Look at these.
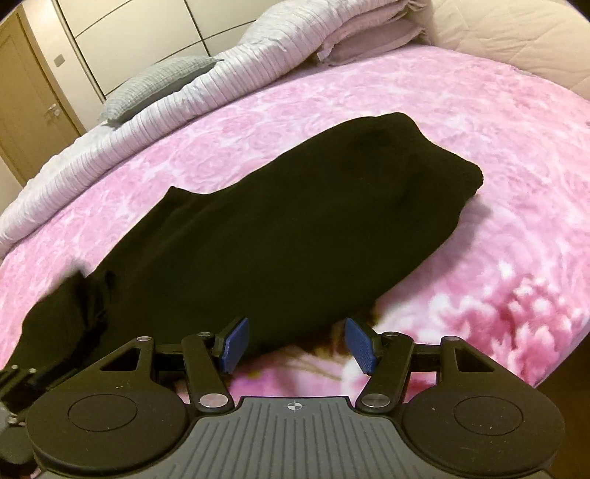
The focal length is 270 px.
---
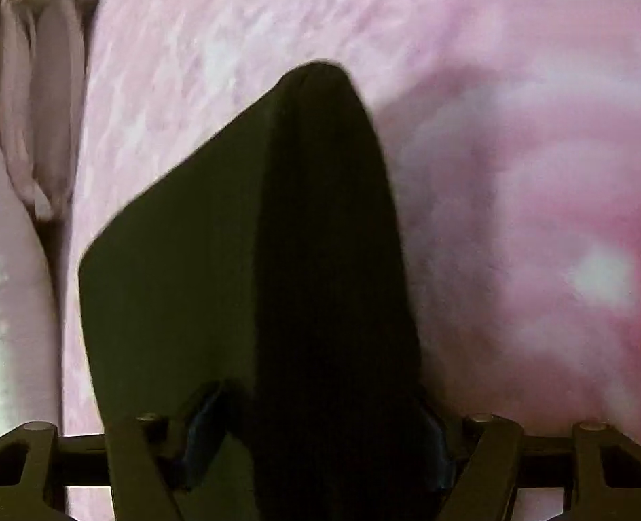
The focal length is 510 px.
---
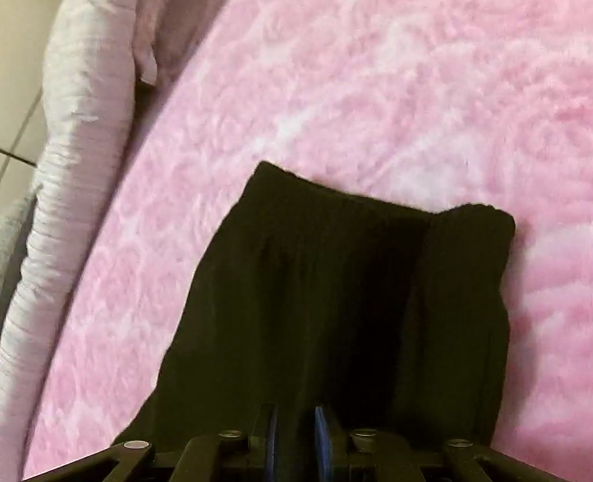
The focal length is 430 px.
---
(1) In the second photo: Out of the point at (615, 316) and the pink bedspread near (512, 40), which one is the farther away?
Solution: the pink bedspread near (512, 40)
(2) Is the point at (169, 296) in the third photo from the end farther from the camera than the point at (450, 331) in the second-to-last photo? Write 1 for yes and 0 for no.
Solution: 1
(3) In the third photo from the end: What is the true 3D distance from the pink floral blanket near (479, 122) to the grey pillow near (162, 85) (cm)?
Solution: roughly 83.0 cm
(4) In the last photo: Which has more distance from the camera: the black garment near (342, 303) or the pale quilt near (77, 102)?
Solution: the pale quilt
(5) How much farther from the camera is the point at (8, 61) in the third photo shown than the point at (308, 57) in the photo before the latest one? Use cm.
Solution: 139.0 cm
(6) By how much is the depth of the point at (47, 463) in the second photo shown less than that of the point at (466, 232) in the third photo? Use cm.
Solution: 9.0 cm
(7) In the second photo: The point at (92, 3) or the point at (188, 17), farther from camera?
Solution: the point at (92, 3)
